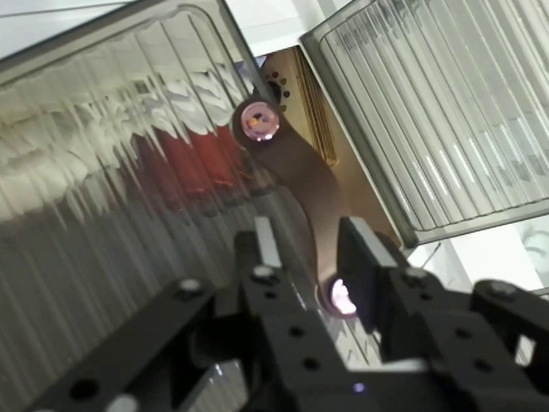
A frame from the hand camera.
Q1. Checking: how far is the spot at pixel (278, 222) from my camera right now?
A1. About 20.5 centimeters

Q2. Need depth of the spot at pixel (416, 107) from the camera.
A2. About 40.1 centimeters

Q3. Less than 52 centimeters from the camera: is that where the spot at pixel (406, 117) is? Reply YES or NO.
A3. YES

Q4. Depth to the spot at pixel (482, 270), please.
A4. About 46.2 centimeters

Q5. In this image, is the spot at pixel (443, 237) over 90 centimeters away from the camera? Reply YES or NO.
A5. NO

